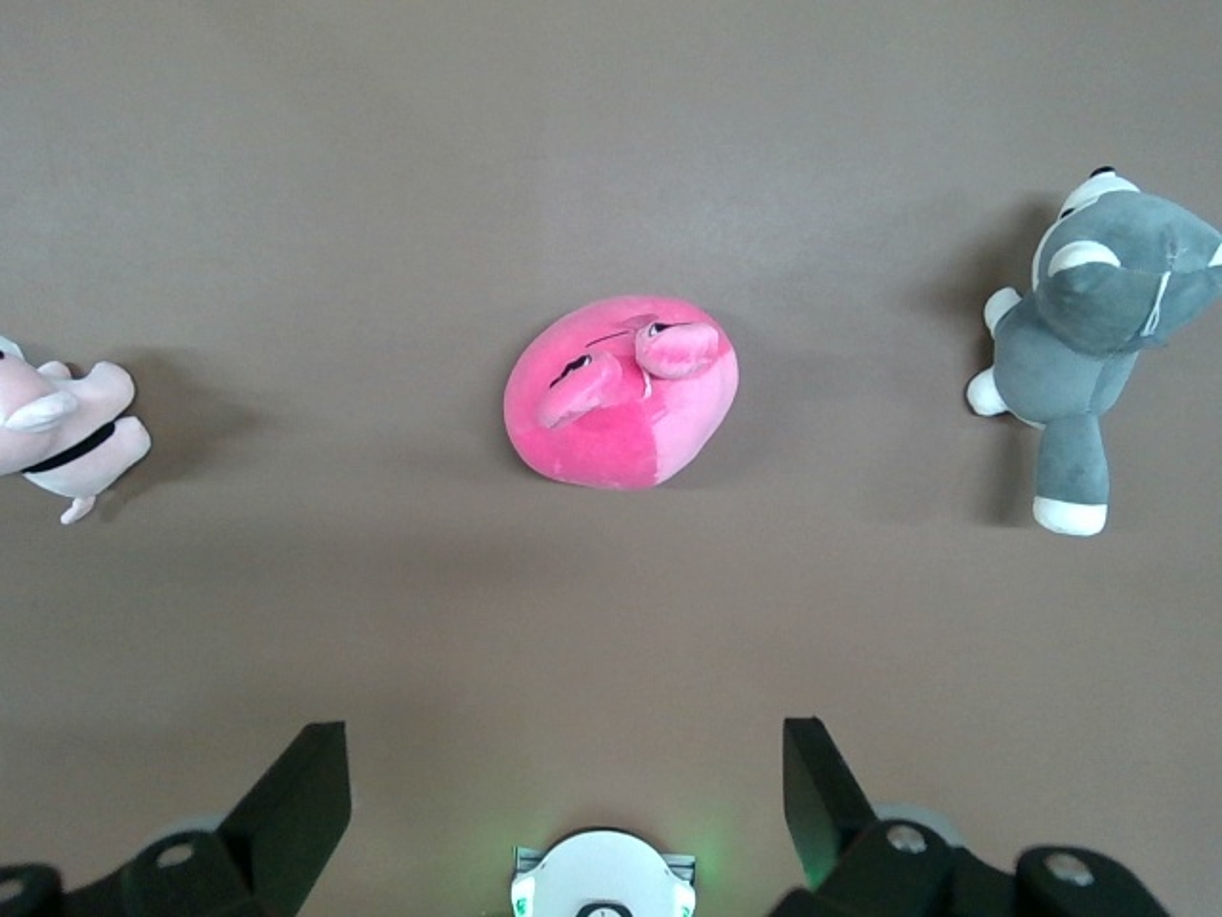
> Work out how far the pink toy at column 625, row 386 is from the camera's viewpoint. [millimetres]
510 mm.
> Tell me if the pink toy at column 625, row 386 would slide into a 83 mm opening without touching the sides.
No.
